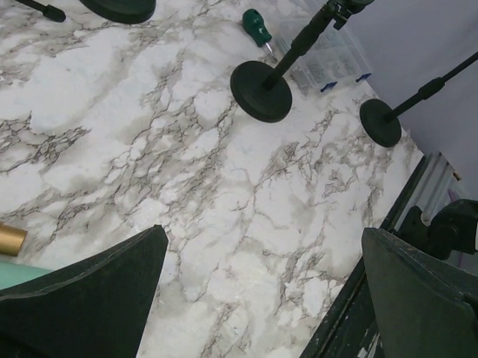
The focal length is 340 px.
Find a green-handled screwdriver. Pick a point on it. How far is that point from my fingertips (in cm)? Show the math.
Where the fingertips would meet: at (265, 237), depth ≈ 14.9 cm
Green-handled screwdriver: at (256, 27), depth ≈ 57.9 cm
Forward = object depth − fingertip depth = 57.9 − 14.9 = 43.0 cm
Right of the fingertips ≈ -3.4 cm
Down from the fingertips ≈ -30.4 cm
Distance = √(forward² + right² + down²) = √(43.0² + (-3.4)² + (-30.4)²) = 52.8 cm
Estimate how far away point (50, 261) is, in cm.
32.6
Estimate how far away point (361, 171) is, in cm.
63.2
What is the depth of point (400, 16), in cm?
67.9
